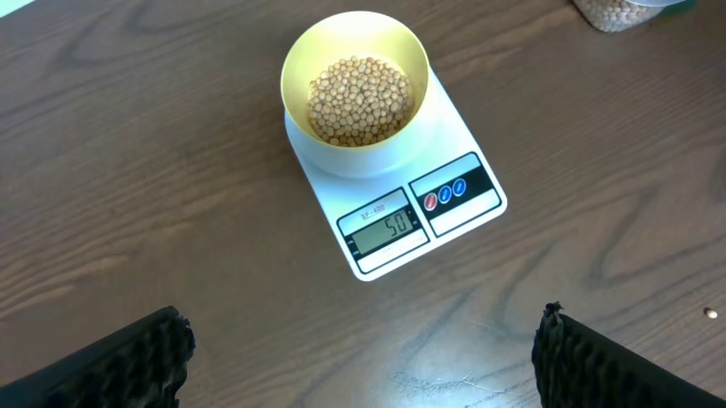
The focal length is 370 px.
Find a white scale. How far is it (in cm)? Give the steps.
Location: (397, 213)
Endpoints: (324, 212), (472, 138)
Apparent size = sqrt((472 - 324)^2 + (212 - 138)^2) = 165 px
Physical size: about 14.9 cm
Distance from the camera = focal length * physical size / apparent size = 370 * 14.9 / 165 = 33.4 cm
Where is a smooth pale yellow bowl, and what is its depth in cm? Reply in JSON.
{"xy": [364, 34], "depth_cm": 31.5}
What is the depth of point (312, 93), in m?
0.329
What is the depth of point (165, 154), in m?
0.381
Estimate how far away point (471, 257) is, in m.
0.334
